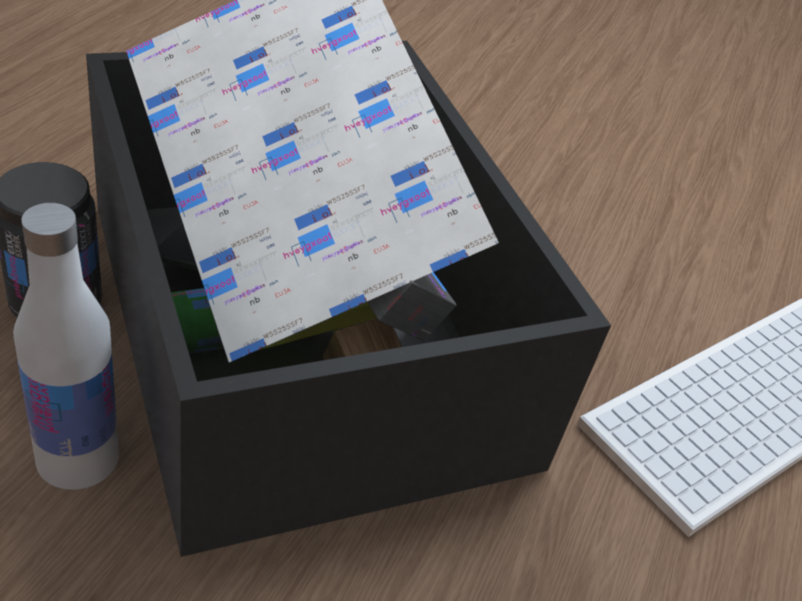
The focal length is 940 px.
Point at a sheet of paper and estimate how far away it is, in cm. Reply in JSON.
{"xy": [303, 162], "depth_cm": 71.7}
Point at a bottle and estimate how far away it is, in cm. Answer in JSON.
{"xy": [65, 358], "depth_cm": 60.0}
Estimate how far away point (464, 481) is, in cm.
73.8
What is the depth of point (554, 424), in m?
0.726
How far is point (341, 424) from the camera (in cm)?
62.6
